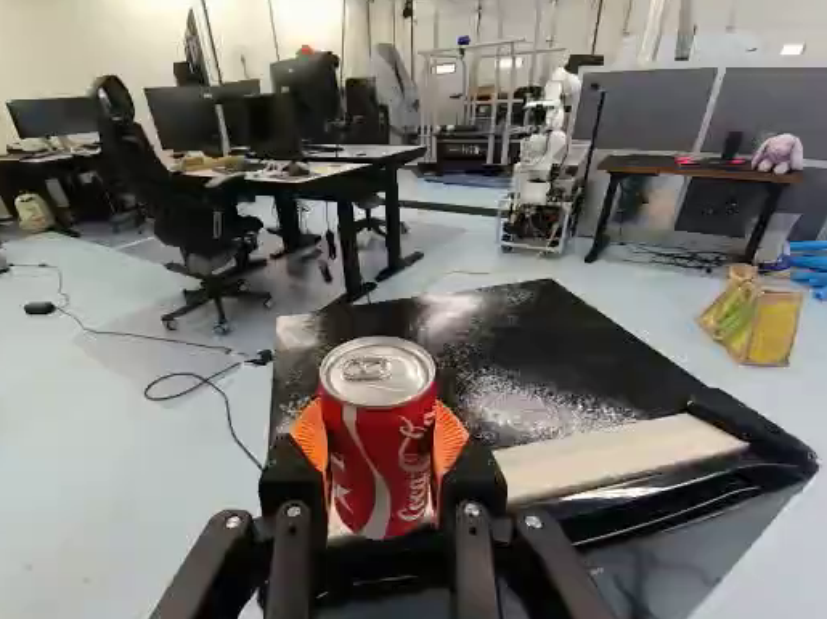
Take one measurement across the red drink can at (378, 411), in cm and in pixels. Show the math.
Actual size ~ 11.2 cm
Edge pixels: (378, 337), (378, 538)
Apparent size = 538 - 337 = 201 px
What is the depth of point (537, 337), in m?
0.516
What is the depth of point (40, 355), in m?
2.054
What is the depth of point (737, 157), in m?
2.500
